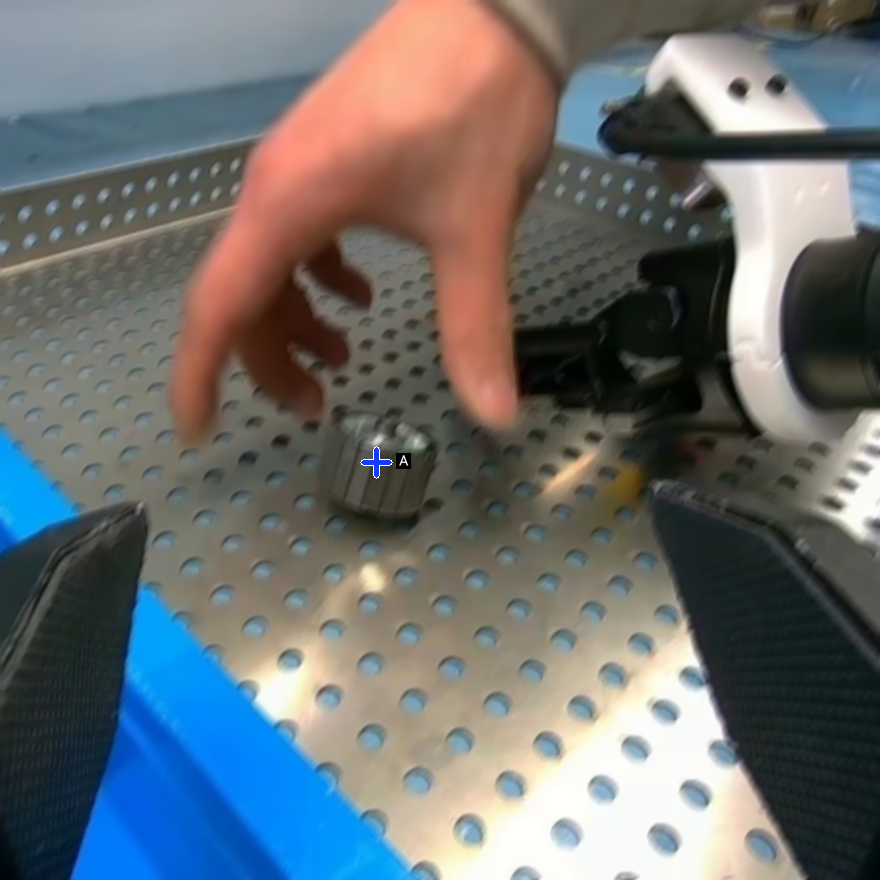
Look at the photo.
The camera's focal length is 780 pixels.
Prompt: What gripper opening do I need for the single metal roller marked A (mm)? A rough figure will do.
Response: 37

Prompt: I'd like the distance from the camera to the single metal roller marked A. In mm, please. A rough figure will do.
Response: 251

